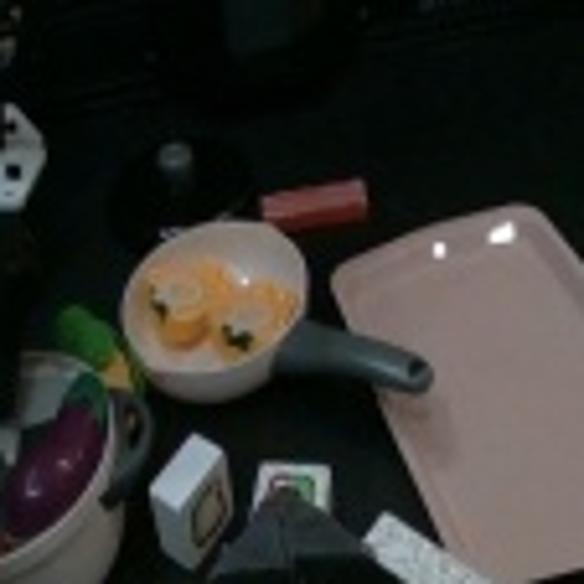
Give me the range from the camera to the pink tray at (560,395). (Unit: inches) Roughly is fine.
17 inches
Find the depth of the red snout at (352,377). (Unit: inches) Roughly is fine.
Not found
